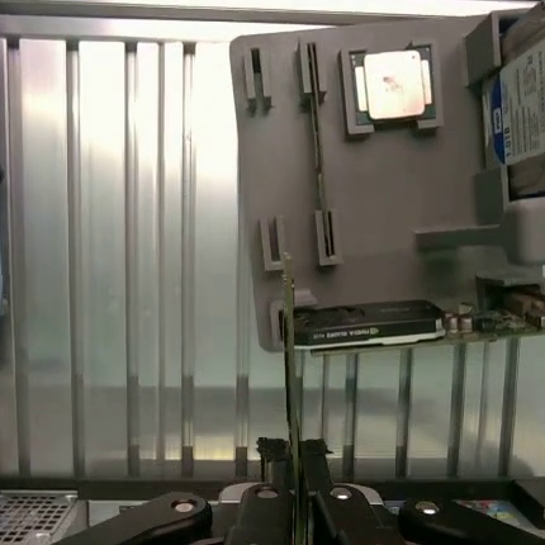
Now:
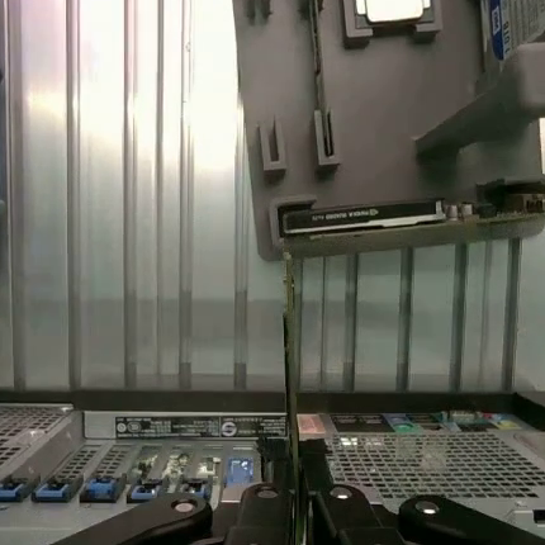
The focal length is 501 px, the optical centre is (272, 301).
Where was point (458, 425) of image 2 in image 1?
hidden
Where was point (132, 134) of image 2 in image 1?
[133, 228]
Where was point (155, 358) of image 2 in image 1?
[157, 443]
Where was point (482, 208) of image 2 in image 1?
[481, 321]
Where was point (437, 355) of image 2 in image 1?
[436, 439]
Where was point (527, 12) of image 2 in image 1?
[529, 124]
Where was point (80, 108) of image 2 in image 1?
[81, 200]
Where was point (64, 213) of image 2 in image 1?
[66, 304]
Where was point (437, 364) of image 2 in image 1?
[435, 447]
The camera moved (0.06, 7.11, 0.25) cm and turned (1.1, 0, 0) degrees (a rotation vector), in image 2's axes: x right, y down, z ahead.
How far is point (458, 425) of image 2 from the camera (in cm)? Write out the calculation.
Match in image 1: hidden, so can't triangulate
Depth ≈ 33.2 cm
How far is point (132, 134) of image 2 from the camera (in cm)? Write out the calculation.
Match in image 1: (133, 228)
Lens distortion: small
Without the rotation = (133, 228) rotated by (-1.1, 0, 0) degrees = (133, 238)
Disparity in y = 238 − 134 = 104 px
Pixels from centre = 238 − 301 = -63 px
Depth = (focal length × move down − pixels from centre × move ahead) ÷ disparity = (501 × 7.11 − (-63) × 0.25) ÷ 104 = (3562.11 − (-15.75)) ÷ 104 = 3577.86 ÷ 104 = 34.4 cm
